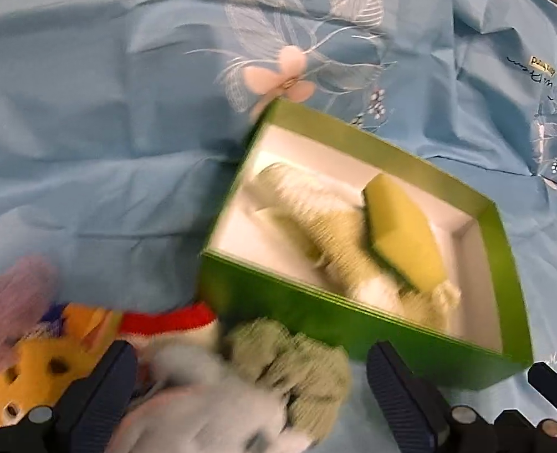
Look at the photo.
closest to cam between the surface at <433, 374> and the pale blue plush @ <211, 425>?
pale blue plush @ <211, 425>
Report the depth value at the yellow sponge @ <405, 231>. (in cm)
21.6
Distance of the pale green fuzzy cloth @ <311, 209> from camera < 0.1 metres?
no
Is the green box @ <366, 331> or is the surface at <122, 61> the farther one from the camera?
surface at <122, 61>
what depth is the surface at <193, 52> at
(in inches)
9.7
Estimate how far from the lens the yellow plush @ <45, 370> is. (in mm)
165
